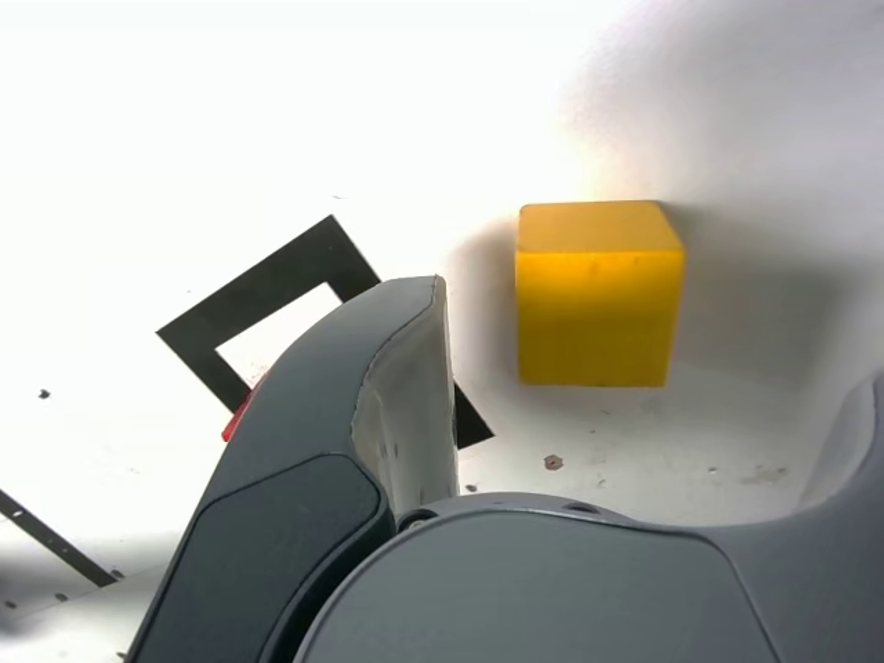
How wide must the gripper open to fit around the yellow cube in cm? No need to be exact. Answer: Approx. 4 cm.
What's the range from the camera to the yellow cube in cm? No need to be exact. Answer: Approx. 13 cm.
